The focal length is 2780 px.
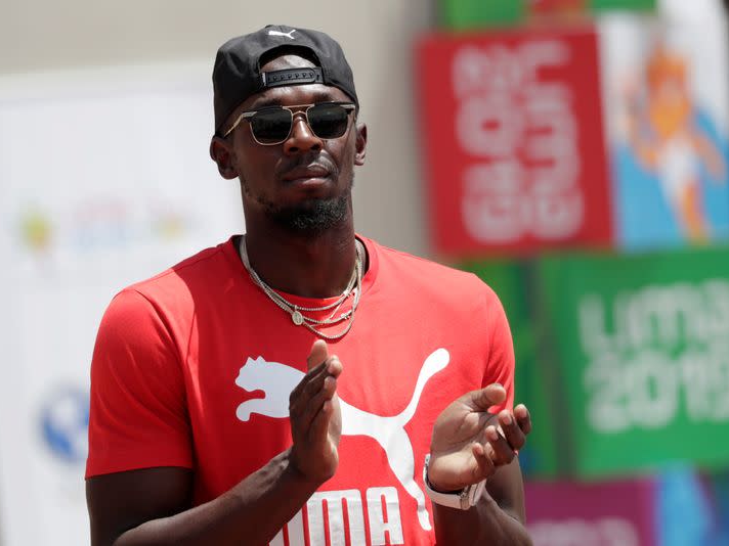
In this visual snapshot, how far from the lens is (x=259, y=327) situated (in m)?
4.96

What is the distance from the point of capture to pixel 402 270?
5.38 m

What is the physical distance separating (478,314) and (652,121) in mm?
7189

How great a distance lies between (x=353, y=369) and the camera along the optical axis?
4.95m

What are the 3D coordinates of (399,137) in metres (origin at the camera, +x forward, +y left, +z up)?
(12.24, -0.16, 0.60)

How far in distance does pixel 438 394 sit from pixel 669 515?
7.60m

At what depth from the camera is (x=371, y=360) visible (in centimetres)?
500

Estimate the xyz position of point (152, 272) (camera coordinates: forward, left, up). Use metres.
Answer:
(11.43, 0.87, 0.00)

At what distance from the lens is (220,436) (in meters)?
4.76

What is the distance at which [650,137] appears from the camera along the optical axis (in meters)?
12.3

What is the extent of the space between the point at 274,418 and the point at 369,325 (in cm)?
37

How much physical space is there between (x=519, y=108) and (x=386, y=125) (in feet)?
1.93

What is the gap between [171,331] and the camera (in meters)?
4.81

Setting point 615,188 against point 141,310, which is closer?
point 141,310

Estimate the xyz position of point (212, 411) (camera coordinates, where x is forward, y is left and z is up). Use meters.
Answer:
(4.75, 0.26, -0.24)

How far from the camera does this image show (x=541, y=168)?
1216 centimetres

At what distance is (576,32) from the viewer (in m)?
12.1

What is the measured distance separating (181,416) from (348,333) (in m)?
0.41

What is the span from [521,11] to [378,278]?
277 inches

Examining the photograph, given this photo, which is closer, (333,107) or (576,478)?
(333,107)
